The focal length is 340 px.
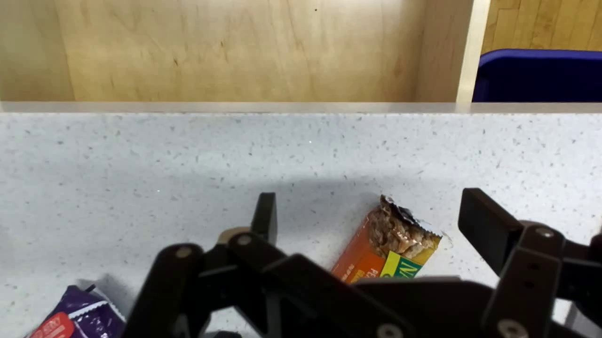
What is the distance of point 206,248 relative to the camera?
9.01 inches

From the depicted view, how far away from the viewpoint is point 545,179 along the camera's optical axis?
0.220 metres

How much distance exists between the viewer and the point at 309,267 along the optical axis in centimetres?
9.2

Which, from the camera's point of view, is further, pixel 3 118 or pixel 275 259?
pixel 3 118

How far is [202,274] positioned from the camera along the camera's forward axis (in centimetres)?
10.3

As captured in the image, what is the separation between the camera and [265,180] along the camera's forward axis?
0.699 ft

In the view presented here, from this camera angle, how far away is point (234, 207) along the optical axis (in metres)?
0.219

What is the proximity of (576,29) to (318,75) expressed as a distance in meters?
1.074

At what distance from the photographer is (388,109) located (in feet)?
0.694

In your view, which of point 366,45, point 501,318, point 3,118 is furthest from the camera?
point 366,45

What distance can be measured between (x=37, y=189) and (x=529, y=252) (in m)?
0.252

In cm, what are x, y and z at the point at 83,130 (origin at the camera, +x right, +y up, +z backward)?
(-12.7, 2.0, -19.8)

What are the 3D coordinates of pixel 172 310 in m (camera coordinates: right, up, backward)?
(-0.032, -0.035, -0.082)

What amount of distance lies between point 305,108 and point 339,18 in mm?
156

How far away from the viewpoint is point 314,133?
0.204 metres

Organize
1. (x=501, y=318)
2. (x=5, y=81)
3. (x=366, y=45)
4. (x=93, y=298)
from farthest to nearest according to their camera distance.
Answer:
(x=366, y=45)
(x=5, y=81)
(x=93, y=298)
(x=501, y=318)

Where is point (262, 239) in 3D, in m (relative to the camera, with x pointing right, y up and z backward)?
(-0.014, -0.025, -0.114)

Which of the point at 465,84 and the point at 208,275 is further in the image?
the point at 465,84

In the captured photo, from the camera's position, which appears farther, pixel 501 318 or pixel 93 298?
pixel 93 298

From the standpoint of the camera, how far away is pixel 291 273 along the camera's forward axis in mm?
90

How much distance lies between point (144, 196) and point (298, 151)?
0.101 meters

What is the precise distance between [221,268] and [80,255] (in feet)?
0.570

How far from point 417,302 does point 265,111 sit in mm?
143
